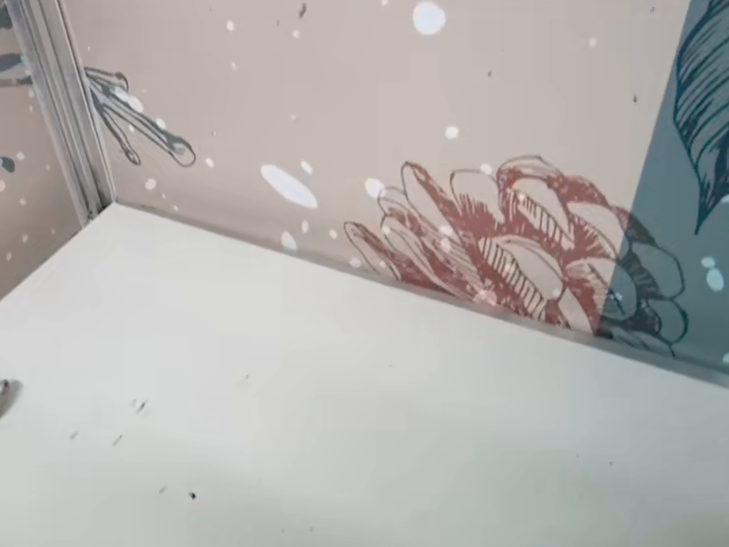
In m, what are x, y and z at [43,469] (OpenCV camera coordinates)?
(-0.251, 0.145, 0.477)

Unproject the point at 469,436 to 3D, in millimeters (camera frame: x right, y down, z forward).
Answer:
(68, 110, 513)

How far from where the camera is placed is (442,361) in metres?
0.565

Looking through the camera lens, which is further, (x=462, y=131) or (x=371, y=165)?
(x=371, y=165)

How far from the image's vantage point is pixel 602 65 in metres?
0.516

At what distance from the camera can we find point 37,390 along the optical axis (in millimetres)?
539

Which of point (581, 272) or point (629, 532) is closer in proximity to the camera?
point (629, 532)

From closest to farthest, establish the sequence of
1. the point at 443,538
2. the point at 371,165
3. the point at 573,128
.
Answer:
the point at 443,538 < the point at 573,128 < the point at 371,165

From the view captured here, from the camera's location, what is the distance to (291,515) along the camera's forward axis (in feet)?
1.503

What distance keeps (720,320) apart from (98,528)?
0.465 metres

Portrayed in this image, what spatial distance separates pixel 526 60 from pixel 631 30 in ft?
0.200

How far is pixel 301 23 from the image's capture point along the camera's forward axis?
0.580 metres

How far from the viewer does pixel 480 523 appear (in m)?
0.461

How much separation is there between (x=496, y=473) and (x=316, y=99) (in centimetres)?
32.1

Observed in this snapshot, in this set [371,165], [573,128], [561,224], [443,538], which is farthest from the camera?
[371,165]

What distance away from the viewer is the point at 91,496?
0.460 metres

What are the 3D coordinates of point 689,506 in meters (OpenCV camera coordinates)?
(0.188, 0.136, 0.478)

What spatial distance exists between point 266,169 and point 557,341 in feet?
0.966

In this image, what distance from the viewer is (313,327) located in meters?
0.598

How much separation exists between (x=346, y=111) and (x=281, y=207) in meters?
0.126

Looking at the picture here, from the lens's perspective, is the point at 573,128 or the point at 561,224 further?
the point at 561,224

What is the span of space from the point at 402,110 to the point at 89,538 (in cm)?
39.8

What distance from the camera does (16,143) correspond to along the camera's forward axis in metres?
0.687
